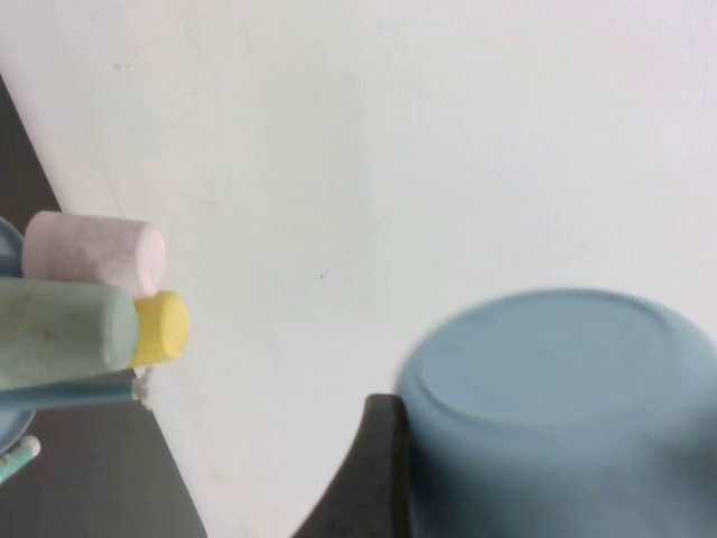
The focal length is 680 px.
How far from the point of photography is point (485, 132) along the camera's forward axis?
0.59m

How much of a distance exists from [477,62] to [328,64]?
0.12 meters

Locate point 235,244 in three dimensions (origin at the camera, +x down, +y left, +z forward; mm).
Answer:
(-31, 128, 695)

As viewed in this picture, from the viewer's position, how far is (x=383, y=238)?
0.68 m

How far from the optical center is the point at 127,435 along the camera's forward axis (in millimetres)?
794

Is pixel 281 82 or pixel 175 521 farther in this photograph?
pixel 175 521

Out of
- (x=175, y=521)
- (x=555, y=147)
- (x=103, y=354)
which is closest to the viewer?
(x=103, y=354)

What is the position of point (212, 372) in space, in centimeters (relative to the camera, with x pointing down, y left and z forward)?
(11.8, 18.1, 83.0)

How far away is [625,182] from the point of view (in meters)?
0.62

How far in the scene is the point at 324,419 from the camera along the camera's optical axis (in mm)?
879

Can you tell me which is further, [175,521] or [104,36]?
[175,521]

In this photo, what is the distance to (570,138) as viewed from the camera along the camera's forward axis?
59.4 centimetres

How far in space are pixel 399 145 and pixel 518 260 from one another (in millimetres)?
180

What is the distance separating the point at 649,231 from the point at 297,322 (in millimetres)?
376

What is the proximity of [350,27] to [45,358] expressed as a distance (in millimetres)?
330

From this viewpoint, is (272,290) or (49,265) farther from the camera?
(272,290)

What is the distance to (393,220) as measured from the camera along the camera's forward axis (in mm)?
663

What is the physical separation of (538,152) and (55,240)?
1.310 feet

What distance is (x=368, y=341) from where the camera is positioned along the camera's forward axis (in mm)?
779

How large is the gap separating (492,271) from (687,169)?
20.0cm

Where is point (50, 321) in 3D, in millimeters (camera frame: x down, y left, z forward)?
(28, 189, 418)

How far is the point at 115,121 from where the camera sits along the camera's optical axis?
0.61 metres

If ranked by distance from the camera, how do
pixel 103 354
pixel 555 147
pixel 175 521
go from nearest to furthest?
pixel 103 354 → pixel 555 147 → pixel 175 521
